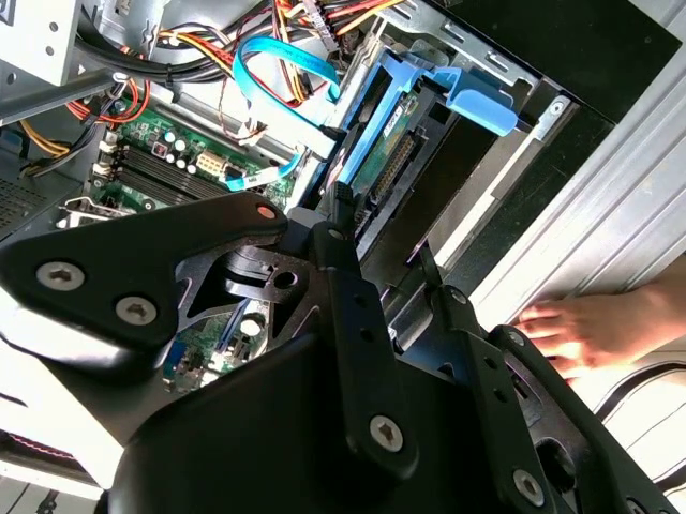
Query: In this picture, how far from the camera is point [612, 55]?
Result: 16.4 cm from the camera.
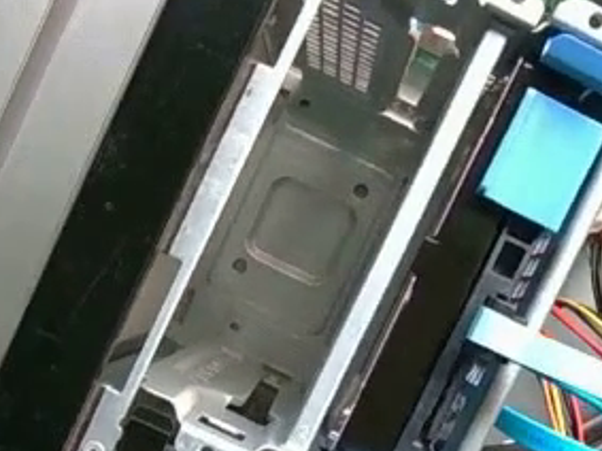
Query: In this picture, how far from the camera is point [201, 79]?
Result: 17.7 cm from the camera.
